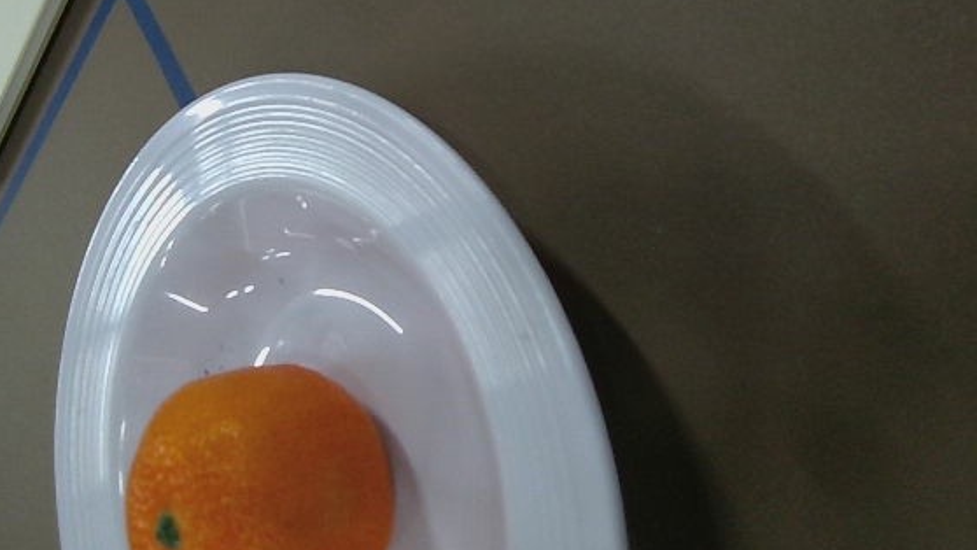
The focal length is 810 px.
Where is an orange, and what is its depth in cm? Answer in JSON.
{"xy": [260, 477], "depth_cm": 17.6}
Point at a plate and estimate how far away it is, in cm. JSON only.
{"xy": [295, 223], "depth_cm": 22.5}
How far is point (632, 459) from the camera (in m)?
0.181
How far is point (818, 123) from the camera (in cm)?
16.1
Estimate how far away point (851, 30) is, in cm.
15.8
